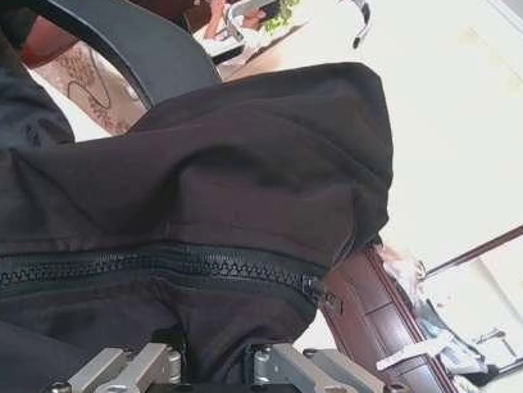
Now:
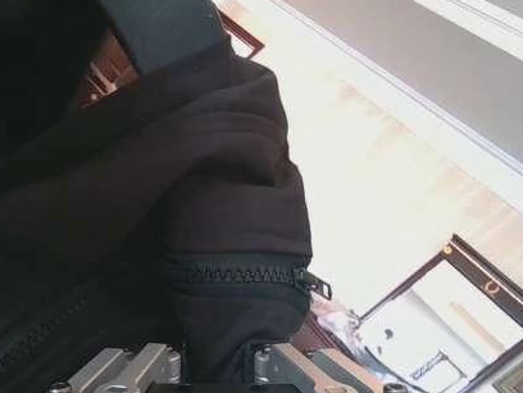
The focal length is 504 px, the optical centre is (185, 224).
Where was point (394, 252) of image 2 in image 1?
[478, 213]
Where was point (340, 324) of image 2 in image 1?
[405, 272]
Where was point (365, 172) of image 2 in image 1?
[467, 125]
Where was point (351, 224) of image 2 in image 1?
[439, 176]
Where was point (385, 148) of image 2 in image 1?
[495, 102]
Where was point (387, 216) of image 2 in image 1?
[480, 174]
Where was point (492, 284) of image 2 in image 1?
out of view
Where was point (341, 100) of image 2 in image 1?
[458, 43]
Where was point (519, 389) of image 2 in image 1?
out of view
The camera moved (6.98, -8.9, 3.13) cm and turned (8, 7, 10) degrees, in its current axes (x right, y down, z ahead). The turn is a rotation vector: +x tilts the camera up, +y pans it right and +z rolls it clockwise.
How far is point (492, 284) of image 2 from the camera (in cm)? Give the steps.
Match in image 1: out of view, so can't triangulate
Depth by eye: about 299.8 cm
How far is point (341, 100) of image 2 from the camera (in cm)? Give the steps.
Match in image 1: (458, 43)
Lens distortion: small
Without the rotation = (458, 43) rotated by (-8, -7, -10) degrees = (348, 91)
Parallax in y = 91 - 100 = -9 px, too small to triangulate
Depth by eye: about 397.9 cm
